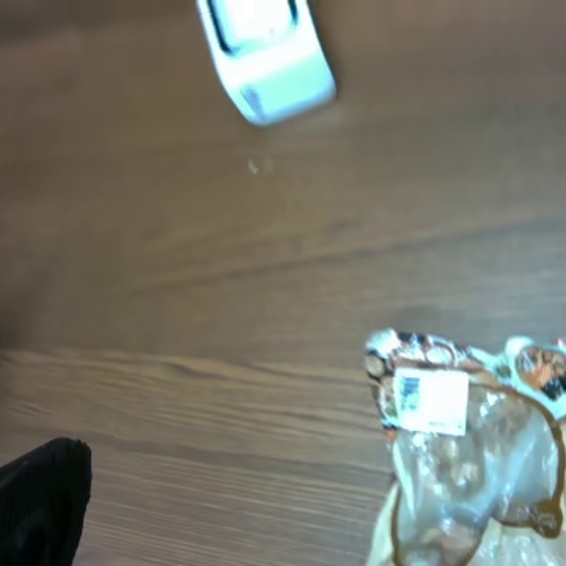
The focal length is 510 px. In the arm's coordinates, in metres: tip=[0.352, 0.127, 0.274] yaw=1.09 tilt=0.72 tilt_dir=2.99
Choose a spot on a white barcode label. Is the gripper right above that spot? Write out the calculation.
White barcode label: pixel (434, 400)
Where the gripper would land: (444, 425)
Offset right in the image ≈ -0.005 m
Offset up in the image ≈ 0.016 m
Image right, in the arm's axes = (cos(yaw), sin(yaw)) = (cos(1.09), sin(1.09)) = (0.462, 0.887)
Image up, in the arm's axes = (-sin(yaw), cos(yaw)) = (-0.887, 0.462)
Move = offset right * image right + offset up * image up = -0.005 * (0.462, 0.887) + 0.016 * (-0.887, 0.462) = (-0.017, 0.003) m
New position = tip + move = (0.352, 0.127) + (-0.017, 0.003) = (0.335, 0.130) m
Length of the move = sqrt((-0.017)^2 + 0.003^2) = 0.017 m
Lined up (within 0.02 m)? 0.017 < 0.02, so yes
